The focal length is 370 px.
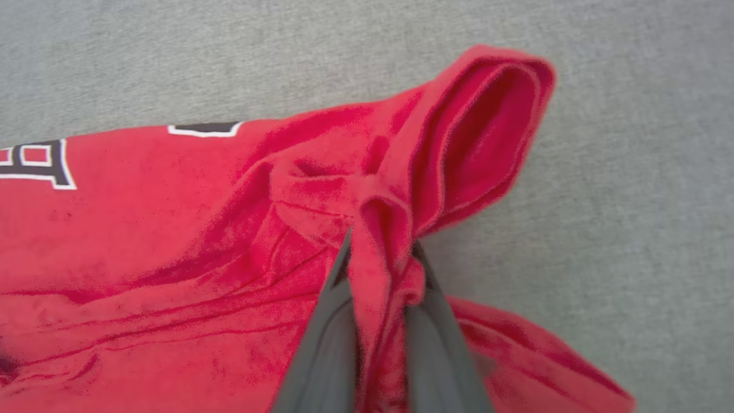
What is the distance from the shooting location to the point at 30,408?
0.154 m

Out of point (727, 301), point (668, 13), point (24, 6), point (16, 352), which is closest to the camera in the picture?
point (727, 301)

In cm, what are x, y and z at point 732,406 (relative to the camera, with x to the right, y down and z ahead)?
(12.6, 6.9, 11.5)

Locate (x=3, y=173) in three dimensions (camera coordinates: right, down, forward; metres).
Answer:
(-0.183, -0.017, 0.181)

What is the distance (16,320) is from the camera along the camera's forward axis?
15.9 centimetres

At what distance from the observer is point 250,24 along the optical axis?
0.174 metres

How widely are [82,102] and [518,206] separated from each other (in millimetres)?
215

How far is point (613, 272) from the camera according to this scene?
0.420ft

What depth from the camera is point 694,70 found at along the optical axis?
0.134 metres

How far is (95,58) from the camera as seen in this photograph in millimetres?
191

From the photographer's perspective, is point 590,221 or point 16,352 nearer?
point 590,221

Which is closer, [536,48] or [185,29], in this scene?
[536,48]

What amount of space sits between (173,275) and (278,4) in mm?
132

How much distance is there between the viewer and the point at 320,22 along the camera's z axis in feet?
0.547

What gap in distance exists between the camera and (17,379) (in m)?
0.159

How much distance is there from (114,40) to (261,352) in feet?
0.580

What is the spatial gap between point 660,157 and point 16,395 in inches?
11.20

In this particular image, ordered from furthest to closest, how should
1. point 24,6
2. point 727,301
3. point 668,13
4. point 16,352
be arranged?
1. point 24,6
2. point 16,352
3. point 668,13
4. point 727,301

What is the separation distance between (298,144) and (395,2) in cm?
7.7

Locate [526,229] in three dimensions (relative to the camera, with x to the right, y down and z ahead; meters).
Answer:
(0.060, 0.008, 0.135)

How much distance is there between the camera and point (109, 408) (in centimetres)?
14.9

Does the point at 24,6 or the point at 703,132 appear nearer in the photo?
the point at 703,132

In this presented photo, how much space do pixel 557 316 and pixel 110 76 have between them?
23.2 centimetres
